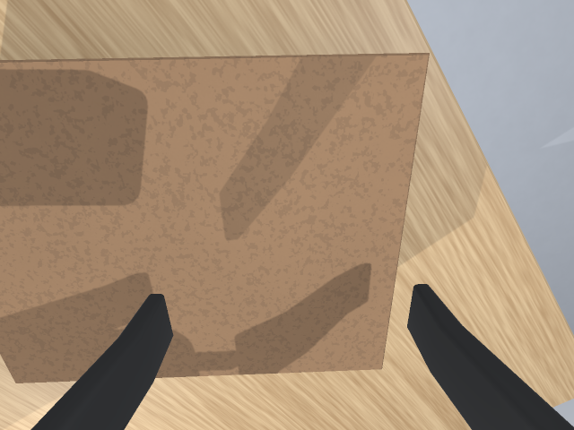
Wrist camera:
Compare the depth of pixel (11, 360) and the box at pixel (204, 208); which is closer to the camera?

The box at pixel (204, 208).

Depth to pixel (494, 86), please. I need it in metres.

1.038 m.

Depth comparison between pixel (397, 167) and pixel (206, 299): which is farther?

Pixel (206, 299).

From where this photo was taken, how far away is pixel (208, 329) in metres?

0.165 m.

